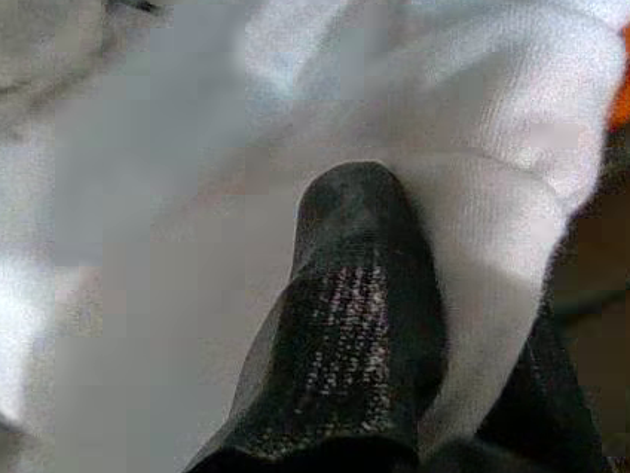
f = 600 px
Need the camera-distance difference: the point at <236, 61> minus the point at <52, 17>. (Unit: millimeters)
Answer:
roughly -726 millimeters
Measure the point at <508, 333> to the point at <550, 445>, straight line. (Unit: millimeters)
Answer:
roughly 11 millimeters
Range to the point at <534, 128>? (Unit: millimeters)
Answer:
roughly 79 millimeters
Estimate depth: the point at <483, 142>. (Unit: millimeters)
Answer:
roughly 79 millimeters
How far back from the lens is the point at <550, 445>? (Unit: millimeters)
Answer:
roughly 58 millimeters
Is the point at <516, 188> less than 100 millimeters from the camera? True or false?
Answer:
true
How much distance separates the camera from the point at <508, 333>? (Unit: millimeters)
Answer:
roughly 60 millimeters
